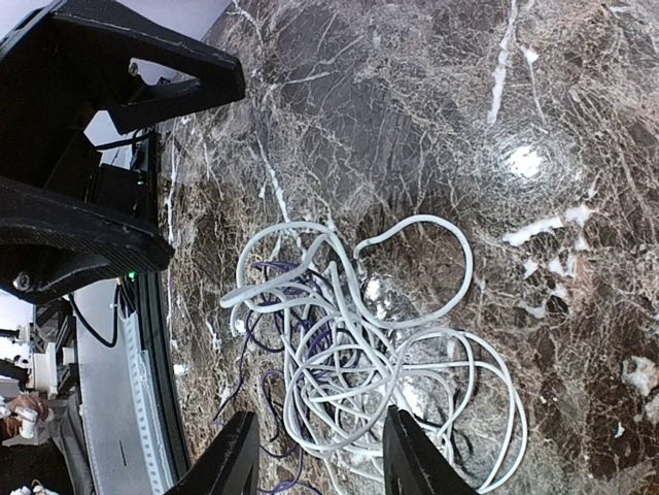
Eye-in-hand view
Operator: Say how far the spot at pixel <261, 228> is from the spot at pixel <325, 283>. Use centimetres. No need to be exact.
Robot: 7 centimetres
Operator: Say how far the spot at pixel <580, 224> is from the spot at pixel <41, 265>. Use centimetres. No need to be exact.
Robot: 20 centimetres
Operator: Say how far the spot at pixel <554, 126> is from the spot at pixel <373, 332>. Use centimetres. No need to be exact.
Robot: 13 centimetres
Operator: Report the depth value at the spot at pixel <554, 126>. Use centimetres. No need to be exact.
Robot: 12 centimetres
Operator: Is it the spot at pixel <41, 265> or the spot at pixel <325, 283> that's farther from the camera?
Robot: The spot at pixel <325, 283>
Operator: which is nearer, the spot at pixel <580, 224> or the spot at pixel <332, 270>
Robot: The spot at pixel <580, 224>
